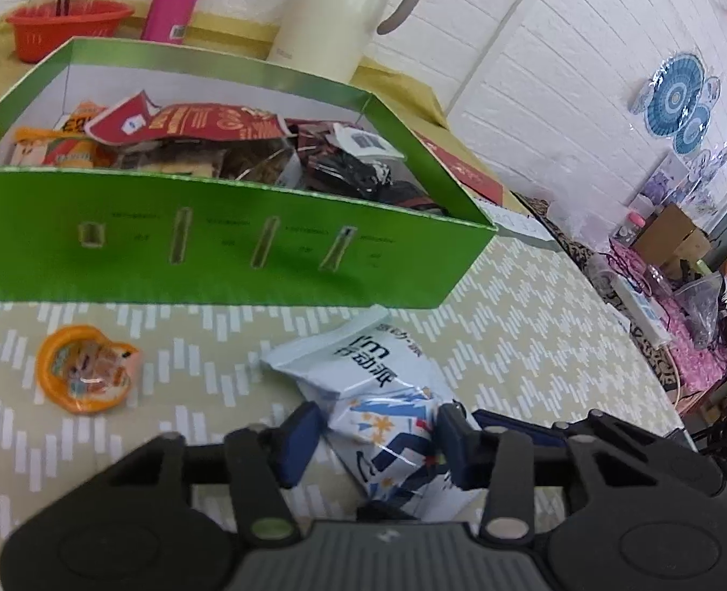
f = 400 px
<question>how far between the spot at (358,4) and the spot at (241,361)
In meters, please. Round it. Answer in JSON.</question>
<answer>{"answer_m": 0.50}</answer>
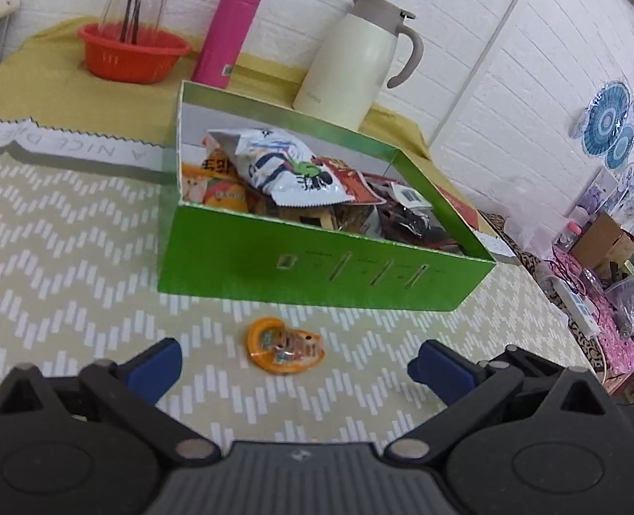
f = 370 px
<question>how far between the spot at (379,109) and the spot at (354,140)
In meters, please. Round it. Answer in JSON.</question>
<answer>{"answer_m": 0.38}</answer>
